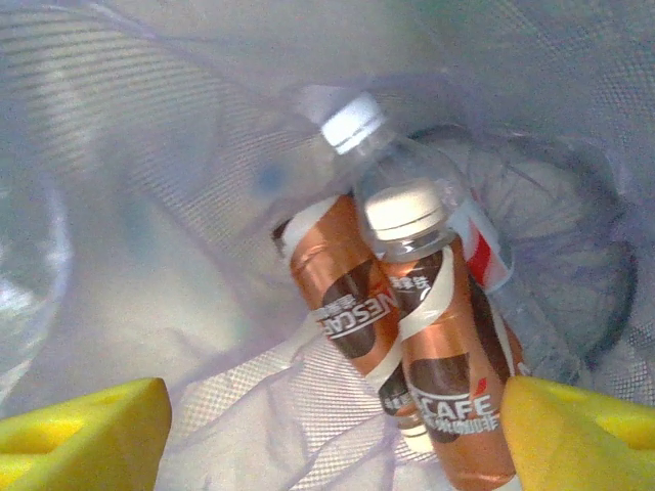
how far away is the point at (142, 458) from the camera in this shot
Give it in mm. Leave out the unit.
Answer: 81
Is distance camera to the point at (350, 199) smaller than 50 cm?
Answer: Yes.
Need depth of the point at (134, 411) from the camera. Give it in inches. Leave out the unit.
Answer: 3.1
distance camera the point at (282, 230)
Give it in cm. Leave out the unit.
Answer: 23.5
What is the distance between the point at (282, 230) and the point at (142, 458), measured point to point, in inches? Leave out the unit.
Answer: 6.4
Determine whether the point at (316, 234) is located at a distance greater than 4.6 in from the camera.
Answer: Yes.
